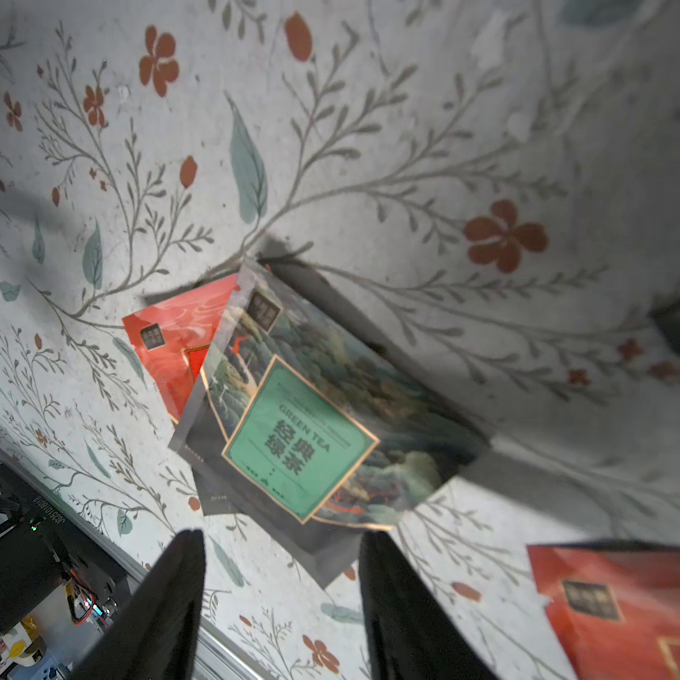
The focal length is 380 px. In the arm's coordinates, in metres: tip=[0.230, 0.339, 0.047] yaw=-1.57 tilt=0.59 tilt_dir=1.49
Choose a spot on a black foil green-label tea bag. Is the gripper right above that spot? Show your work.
Black foil green-label tea bag: at (300, 440)
Spot straight below the gripper: (340, 476)
Error right in the picture ≈ -0.014 m
Error up in the picture ≈ 0.008 m
Picture right, in the arm's axes = (cos(yaw), sin(yaw)) = (cos(-1.57), sin(-1.57)) = (0.001, -1.000)
Picture up, in the arm's axes = (-sin(yaw), cos(yaw)) = (1.000, 0.001)
Move = error right × picture right + error up × picture up = -0.014 × (0.001, -1.000) + 0.008 × (1.000, 0.001) = (0.008, 0.014) m
Target = tip + move = (0.230, 0.339) + (0.008, 0.014) = (0.238, 0.353) m
Length of the move = √(0.008² + 0.014²) = 0.016 m
Lined up (within 0.02 m)? 0.016 < 0.02, so yes
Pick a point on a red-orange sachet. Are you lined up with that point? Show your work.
Red-orange sachet: at (173, 347)
Spot straight below the gripper: (340, 476)
Error right in the picture ≈ -0.073 m
Error up in the picture ≈ 0.021 m
Picture right, in the arm's axes = (cos(yaw), sin(yaw)) = (cos(-1.57), sin(-1.57)) = (0.001, -1.000)
Picture up, in the arm's axes = (-sin(yaw), cos(yaw)) = (1.000, 0.001)
Move = error right × picture right + error up × picture up = -0.073 × (0.001, -1.000) + 0.021 × (1.000, 0.001) = (0.021, 0.073) m
Target = tip + move = (0.230, 0.339) + (0.021, 0.073) = (0.251, 0.412) m
Length of the move = √(0.021² + 0.073²) = 0.076 m
Lined up (within 0.02 m)? 0.076 ≥ 0.02, so no
